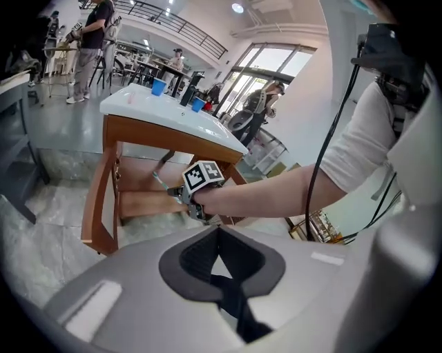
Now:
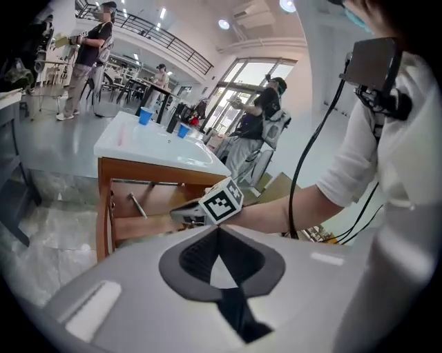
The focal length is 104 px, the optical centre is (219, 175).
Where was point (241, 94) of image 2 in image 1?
[257, 79]
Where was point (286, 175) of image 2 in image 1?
[300, 165]
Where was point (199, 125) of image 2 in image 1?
[212, 110]
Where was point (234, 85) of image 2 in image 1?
[249, 70]
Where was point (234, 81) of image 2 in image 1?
[249, 65]
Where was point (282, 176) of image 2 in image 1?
[295, 166]
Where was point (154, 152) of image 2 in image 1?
[167, 115]
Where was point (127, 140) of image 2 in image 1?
[138, 102]
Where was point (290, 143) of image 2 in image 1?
[307, 133]
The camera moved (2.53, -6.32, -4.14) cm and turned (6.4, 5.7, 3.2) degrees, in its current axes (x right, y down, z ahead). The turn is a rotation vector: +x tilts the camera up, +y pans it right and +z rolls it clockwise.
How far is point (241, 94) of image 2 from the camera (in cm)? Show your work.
Same point in image 1: (257, 79)
Lens distortion: too large to triangulate
Depth ≈ 336.7 cm
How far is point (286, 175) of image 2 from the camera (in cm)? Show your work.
Same point in image 1: (300, 165)
Lens distortion: too large to triangulate
Depth ≈ 205.5 cm
